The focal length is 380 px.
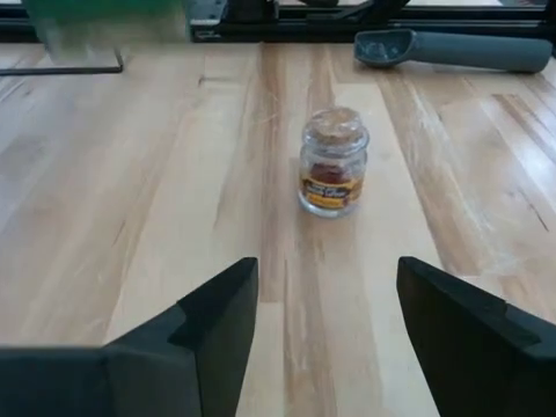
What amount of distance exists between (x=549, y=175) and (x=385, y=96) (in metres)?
0.155

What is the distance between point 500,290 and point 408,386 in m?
0.080

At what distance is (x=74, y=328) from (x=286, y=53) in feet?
1.150

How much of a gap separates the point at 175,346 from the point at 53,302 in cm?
17.9

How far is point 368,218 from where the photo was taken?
0.241m

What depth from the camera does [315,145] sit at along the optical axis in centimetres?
21.4

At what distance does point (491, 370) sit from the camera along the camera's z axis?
6.3 cm

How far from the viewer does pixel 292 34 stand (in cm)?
44.3

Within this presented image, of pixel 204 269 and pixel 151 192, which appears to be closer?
pixel 204 269

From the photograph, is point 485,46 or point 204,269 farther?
point 485,46

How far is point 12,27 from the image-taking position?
0.453 meters

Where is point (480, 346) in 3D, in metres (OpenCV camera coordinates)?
(0.037, 0.025, 0.066)

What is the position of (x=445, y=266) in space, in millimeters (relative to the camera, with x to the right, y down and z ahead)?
(96, 34, 210)

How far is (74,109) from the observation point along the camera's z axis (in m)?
0.349

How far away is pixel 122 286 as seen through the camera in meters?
0.210

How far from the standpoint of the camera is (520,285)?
19.9 cm

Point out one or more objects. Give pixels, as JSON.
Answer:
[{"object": "clear-tan jar", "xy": [333, 162]}]
